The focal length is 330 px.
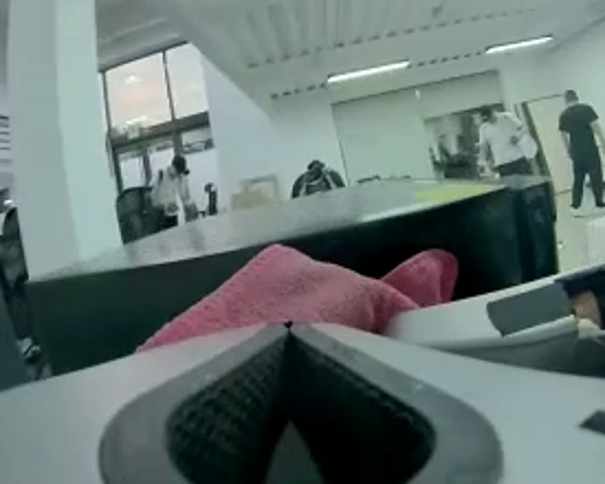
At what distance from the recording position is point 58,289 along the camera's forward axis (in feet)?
0.686

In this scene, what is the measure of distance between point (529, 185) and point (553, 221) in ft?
0.104

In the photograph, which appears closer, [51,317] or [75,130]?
[51,317]

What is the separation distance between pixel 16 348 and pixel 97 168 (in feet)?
2.456

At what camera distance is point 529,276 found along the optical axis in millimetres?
206

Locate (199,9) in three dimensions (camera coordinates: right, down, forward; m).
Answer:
(-0.846, -1.861, 2.177)

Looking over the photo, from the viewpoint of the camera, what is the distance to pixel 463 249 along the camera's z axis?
202mm

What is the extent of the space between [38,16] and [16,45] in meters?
0.130

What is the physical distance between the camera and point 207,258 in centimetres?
20.2

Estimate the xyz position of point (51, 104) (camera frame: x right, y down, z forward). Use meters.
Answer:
(-0.757, -0.378, 0.778)

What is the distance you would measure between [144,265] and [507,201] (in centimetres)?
23.8

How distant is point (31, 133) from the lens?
804 mm

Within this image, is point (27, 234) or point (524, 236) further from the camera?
point (27, 234)

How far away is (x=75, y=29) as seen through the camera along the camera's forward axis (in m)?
0.815

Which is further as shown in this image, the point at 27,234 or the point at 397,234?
the point at 27,234

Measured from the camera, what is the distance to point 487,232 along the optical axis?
0.657 ft

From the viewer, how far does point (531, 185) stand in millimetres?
197

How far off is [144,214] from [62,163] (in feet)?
4.240

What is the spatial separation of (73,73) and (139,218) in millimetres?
1286

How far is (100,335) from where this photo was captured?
216mm

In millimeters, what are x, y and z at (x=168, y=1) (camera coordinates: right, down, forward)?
(-934, -1627, 1774)
